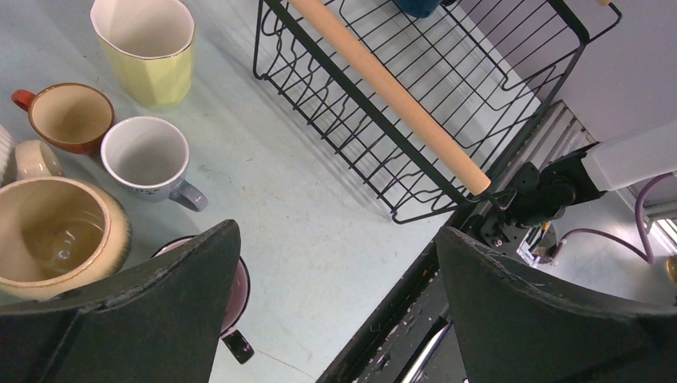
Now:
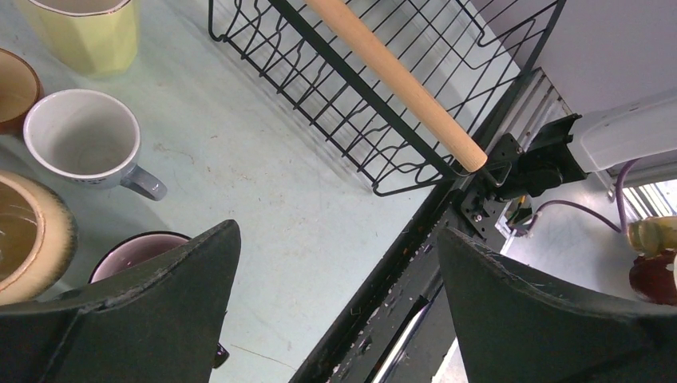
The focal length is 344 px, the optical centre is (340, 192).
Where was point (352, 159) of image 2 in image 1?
[372, 186]
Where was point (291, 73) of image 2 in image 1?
[321, 107]
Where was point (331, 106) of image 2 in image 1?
[356, 138]
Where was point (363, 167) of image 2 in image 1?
[382, 195]
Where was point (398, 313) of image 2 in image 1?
[417, 332]
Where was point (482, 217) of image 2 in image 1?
[503, 242]
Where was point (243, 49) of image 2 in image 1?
[281, 86]
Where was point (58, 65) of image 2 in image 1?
[127, 100]
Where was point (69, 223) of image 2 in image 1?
[127, 226]
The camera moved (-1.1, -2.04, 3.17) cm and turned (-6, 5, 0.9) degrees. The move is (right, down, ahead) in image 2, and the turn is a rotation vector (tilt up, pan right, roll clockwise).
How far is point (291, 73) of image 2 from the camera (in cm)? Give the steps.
Same point in image 1: (321, 107)
Lens distortion: small
Without the rotation = (321, 107) rotated by (6, -5, -0.9) degrees = (288, 67)
Parallax in y = 67 - 73 = -6 px, too small to triangulate
Estimated depth ~ 43.0 cm
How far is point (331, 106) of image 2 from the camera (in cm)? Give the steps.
Same point in image 1: (356, 138)
Lens distortion: small
Without the rotation = (356, 138) rotated by (6, -5, -0.9) degrees = (325, 100)
Parallax in x = 325 - 331 = -6 px, too small to triangulate
Estimated depth ~ 44.5 cm
